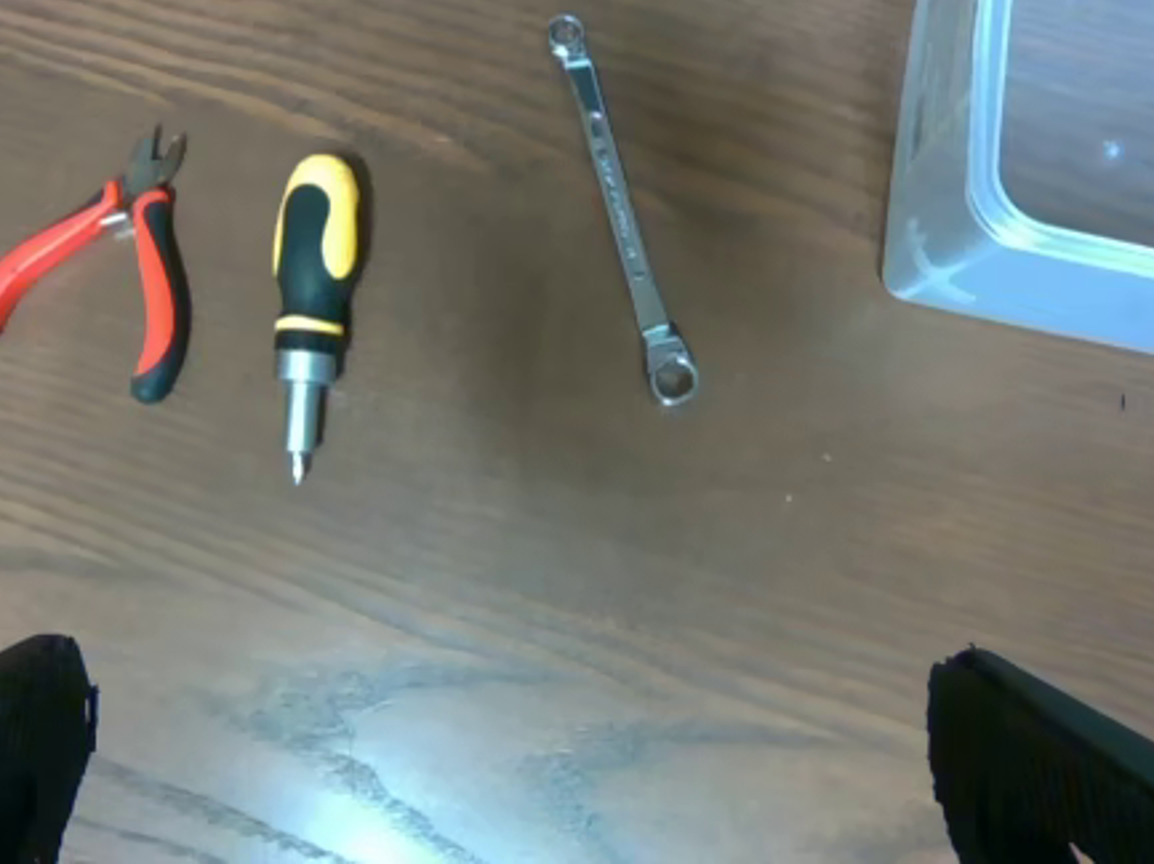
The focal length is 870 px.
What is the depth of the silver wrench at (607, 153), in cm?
35.4
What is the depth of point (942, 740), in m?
0.095
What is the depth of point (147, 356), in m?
0.321
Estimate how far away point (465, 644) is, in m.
0.311
